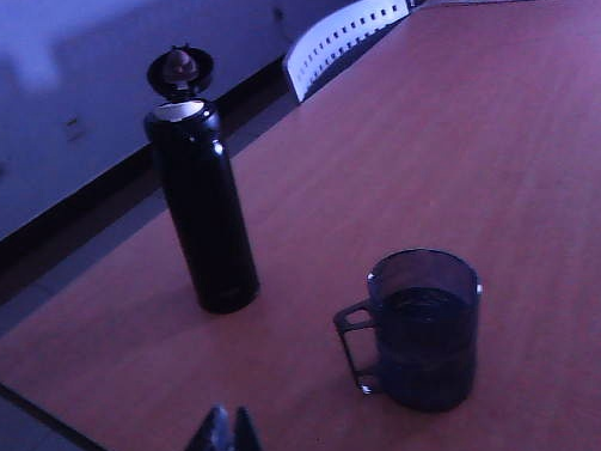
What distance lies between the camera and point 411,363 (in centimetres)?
39.7

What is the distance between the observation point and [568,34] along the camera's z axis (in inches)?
39.93

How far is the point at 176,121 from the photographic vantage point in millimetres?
431

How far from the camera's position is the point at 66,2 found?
192.6cm

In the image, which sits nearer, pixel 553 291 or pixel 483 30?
pixel 553 291

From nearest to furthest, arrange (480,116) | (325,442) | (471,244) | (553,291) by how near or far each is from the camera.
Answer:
(325,442), (553,291), (471,244), (480,116)

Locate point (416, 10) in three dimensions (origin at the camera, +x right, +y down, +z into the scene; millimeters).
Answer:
(273, -509, 1287)

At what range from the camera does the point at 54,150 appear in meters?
2.018

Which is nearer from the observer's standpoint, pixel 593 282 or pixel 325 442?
pixel 325 442

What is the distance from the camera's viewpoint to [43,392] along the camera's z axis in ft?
1.612

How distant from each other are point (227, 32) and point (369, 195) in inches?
88.27

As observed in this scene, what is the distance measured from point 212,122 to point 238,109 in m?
2.533

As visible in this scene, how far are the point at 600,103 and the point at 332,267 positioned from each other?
48.7 cm

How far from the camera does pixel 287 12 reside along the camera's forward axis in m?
3.068

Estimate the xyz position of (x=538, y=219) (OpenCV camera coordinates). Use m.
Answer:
(0.253, -0.007, 0.595)

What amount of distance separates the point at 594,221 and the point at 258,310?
14.05 inches

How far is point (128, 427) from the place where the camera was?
17.71 inches

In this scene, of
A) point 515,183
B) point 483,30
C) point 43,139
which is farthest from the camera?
point 43,139

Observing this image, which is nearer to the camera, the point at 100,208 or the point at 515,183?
the point at 515,183

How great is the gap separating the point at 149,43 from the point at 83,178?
0.648 meters

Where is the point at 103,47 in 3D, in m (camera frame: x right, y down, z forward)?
(-0.777, -0.702, 2.092)

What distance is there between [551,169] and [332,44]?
0.606 meters

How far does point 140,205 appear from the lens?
2253 mm
